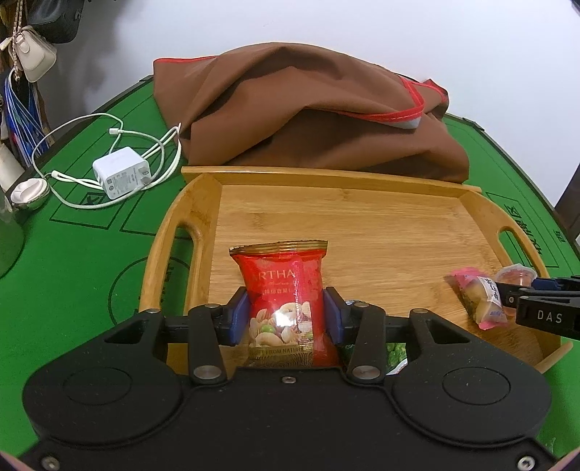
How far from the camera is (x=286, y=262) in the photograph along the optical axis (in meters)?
0.14

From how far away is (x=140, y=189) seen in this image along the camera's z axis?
0.26 m

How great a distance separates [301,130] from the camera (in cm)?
25.5

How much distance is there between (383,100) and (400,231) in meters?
0.15

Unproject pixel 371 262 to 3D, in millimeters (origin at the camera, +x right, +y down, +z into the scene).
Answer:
(68, 28, 215)

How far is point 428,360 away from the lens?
2.35 inches

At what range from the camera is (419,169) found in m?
0.28

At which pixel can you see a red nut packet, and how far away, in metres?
(283, 286), 0.136 metres

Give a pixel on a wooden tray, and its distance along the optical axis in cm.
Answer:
[363,217], 25.3 cm

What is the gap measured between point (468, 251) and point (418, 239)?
64 millimetres

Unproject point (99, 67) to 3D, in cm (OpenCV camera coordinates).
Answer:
(-58.5, -49.9, 56.9)

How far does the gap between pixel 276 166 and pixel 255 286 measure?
0.523 ft

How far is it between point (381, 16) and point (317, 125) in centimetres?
53.3

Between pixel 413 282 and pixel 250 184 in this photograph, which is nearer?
pixel 413 282

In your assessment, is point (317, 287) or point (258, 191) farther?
point (258, 191)

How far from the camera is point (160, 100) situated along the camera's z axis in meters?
0.43

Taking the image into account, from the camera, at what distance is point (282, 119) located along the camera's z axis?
0.736 ft

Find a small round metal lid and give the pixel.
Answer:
(29,192)

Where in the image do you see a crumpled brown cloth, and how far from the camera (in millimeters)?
(308,116), 247 millimeters

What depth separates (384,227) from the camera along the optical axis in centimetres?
24.7

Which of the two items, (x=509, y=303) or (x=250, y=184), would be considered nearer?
(x=509, y=303)
